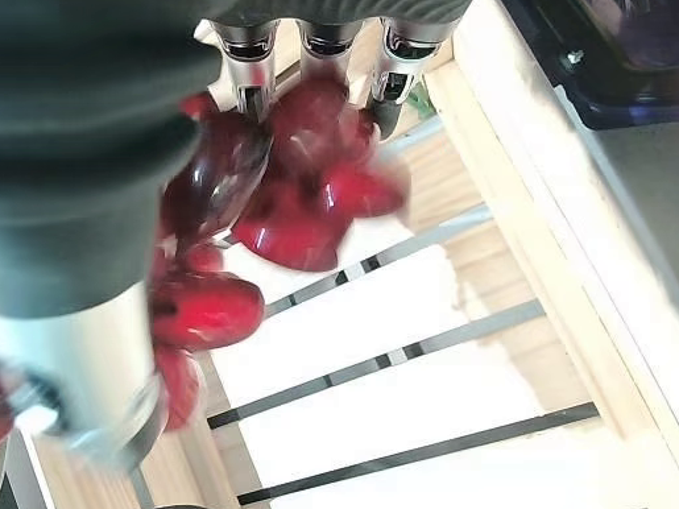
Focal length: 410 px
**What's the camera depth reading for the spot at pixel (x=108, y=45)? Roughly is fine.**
47 millimeters

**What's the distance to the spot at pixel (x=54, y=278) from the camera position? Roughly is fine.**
63 millimeters

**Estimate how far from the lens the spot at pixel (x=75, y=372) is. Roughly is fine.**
70 millimeters

